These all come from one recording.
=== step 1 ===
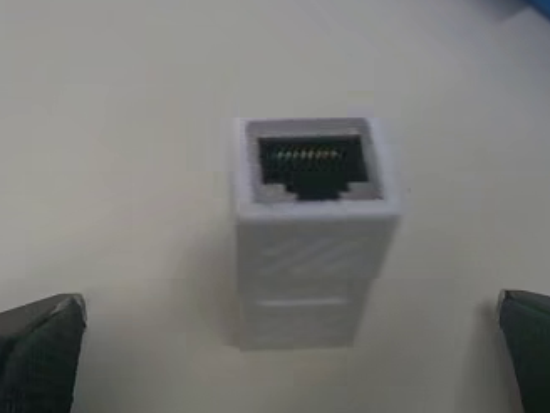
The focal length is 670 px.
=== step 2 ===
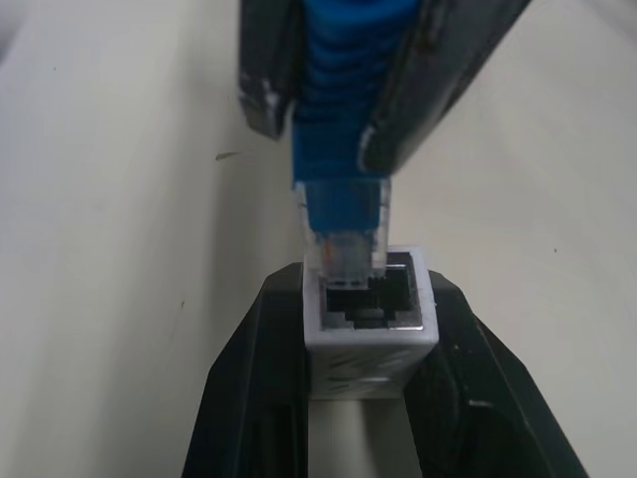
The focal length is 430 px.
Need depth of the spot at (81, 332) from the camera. approximately 9.6 centimeters
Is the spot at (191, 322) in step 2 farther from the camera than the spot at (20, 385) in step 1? yep
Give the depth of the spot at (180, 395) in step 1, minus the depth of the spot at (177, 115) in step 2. -3.8 centimeters
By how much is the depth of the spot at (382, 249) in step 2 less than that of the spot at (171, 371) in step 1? 3.6 centimeters
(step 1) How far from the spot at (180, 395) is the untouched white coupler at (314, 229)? approximately 3.5 centimeters
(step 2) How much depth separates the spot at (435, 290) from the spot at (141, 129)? approximately 5.4 centimeters
